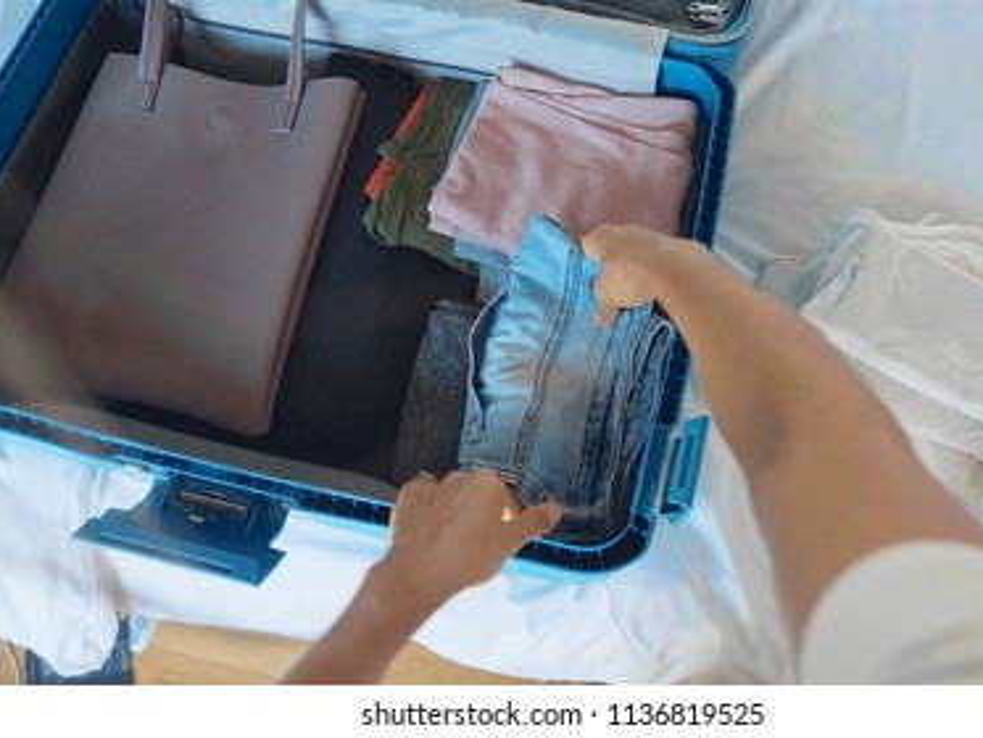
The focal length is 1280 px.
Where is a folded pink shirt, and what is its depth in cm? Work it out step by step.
Pixel: (565, 162)
Edges: (441, 180), (691, 143)
Span in the image = √((691 − 441)² + (180 − 143)²) = 253 px
Real span ≈ 26.3 cm
Depth = focal length × real span ÷ span in the image = 1280 × 26.3 ÷ 253 = 133.1 cm
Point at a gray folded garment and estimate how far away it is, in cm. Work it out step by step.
Pixel: (436, 394)
Edges: (407, 481), (454, 301)
Span in the image = √((454 − 407)² + (481 − 301)²) = 186 px
Real span ≈ 18.8 cm
Depth = focal length × real span ÷ span in the image = 1280 × 18.8 ÷ 186 = 129.4 cm
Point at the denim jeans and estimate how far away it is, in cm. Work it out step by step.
Pixel: (562, 388)
Edges: (541, 217), (578, 541)
Span in the image = √((578 − 541)² + (541 − 217)²) = 326 px
Real span ≈ 31.5 cm
Depth = focal length × real span ÷ span in the image = 1280 × 31.5 ÷ 326 = 123.7 cm
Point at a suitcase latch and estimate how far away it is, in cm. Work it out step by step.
Pixel: (196, 528)
Edges: (85, 523), (278, 533)
Span in the image = √((278 − 85)² + (533 − 523)²) = 193 px
Real span ≈ 18.1 cm
Depth = focal length × real span ÷ span in the image = 1280 × 18.1 ÷ 193 = 120.0 cm
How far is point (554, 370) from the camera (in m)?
1.24
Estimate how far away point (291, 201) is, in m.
1.35
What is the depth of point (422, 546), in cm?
92.0
